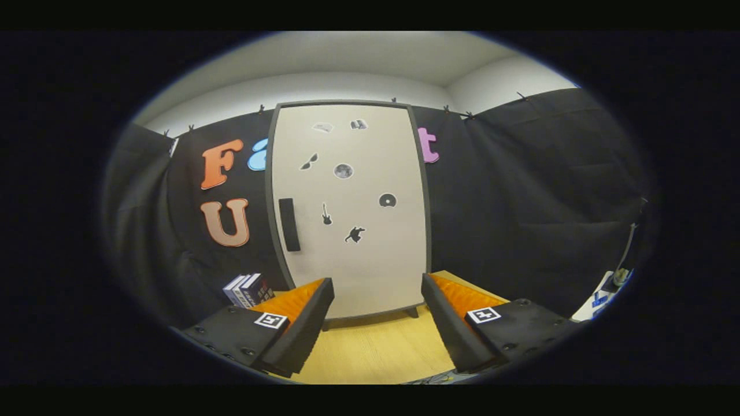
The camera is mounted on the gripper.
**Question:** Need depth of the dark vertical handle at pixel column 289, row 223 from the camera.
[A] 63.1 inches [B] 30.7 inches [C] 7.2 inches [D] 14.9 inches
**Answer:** D

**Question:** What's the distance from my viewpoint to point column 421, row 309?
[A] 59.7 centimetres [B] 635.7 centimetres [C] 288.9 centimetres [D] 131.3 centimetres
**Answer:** A

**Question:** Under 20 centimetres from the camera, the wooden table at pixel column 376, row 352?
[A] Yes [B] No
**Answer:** B

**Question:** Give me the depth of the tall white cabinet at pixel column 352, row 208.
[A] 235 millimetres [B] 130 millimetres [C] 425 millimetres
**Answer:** C

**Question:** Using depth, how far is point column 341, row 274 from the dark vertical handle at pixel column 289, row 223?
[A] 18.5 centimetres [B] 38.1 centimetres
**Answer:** A

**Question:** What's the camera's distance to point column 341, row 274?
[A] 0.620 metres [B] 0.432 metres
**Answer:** B

